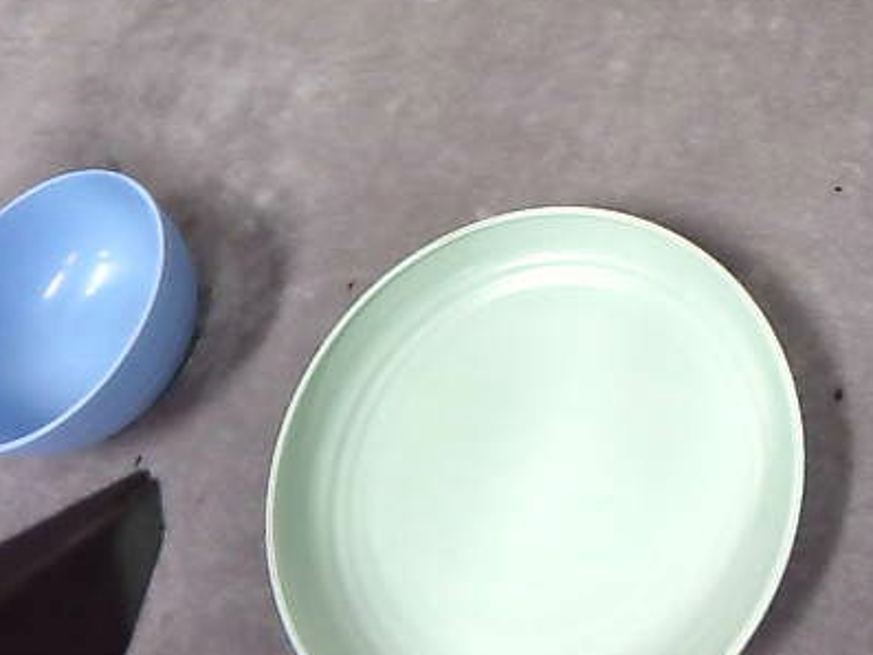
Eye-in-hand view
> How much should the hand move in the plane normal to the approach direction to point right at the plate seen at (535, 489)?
Right: 0.3 centimeters, then down: 13.4 centimeters
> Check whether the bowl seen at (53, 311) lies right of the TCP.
No
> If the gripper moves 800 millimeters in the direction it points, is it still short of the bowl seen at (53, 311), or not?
No
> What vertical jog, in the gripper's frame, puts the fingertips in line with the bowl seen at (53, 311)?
Down: 12.6 centimeters
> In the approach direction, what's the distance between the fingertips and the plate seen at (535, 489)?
20.1 centimeters
